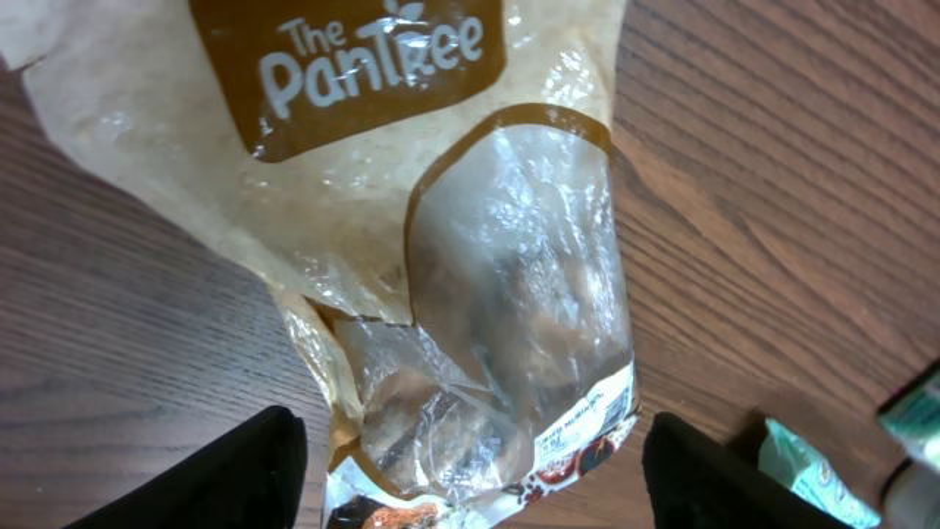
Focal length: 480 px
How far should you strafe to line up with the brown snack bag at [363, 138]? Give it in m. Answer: That's 0.025 m left.
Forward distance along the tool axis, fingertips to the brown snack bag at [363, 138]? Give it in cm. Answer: 4.5 cm or so.
